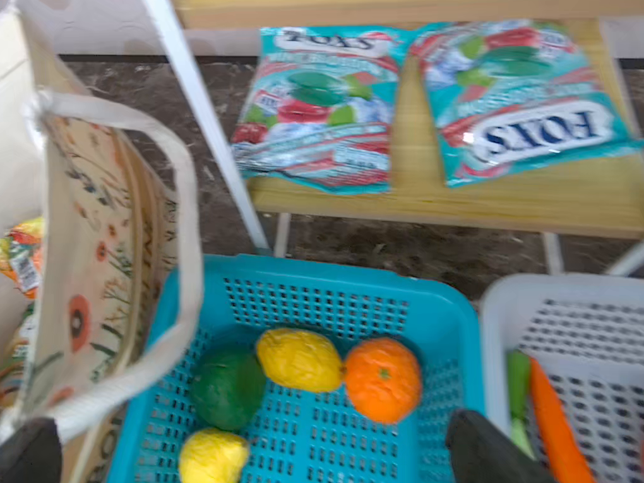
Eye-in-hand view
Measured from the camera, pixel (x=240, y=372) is 0.381 m away.
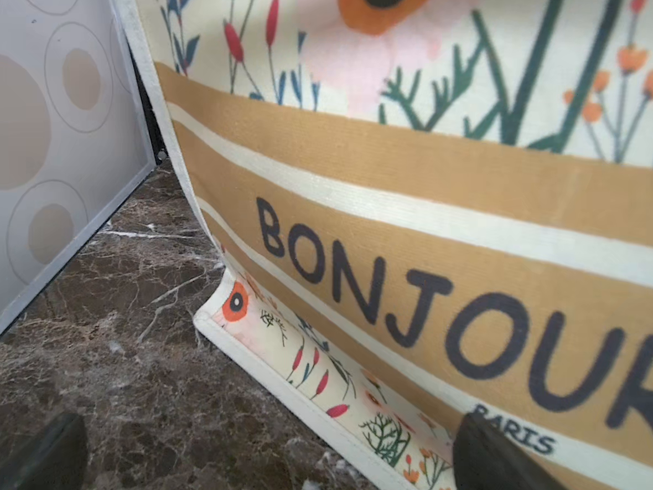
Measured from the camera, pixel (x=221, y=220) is 0.179 m away.
